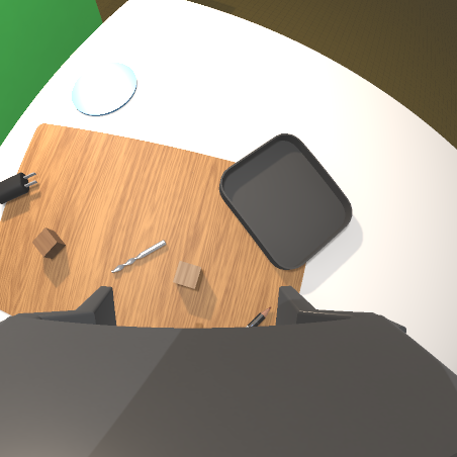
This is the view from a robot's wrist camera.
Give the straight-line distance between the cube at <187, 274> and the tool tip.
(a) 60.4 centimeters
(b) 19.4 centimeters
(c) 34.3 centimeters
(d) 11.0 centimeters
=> (b) 19.4 centimeters
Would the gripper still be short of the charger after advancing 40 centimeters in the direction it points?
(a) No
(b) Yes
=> (a) No
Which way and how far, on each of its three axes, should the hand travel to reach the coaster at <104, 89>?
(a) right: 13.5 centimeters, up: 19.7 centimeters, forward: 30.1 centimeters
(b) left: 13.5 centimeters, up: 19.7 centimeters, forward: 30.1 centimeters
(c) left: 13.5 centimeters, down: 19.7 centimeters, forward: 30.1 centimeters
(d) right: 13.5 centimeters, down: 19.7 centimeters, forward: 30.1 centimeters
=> (b) left: 13.5 centimeters, up: 19.7 centimeters, forward: 30.1 centimeters
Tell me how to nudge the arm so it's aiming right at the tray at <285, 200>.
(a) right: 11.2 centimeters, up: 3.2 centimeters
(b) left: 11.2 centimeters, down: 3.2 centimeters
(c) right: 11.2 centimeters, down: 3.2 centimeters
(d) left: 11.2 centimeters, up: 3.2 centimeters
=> (a) right: 11.2 centimeters, up: 3.2 centimeters
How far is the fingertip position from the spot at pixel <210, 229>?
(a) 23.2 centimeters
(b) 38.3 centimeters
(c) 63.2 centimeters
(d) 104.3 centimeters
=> (a) 23.2 centimeters
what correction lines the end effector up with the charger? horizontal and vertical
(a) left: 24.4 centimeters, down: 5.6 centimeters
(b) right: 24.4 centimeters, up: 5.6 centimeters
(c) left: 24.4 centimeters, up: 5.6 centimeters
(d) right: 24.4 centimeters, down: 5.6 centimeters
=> (c) left: 24.4 centimeters, up: 5.6 centimeters
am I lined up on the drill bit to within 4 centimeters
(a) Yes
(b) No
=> (b) No
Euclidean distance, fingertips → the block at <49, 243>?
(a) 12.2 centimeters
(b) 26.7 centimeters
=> (b) 26.7 centimeters
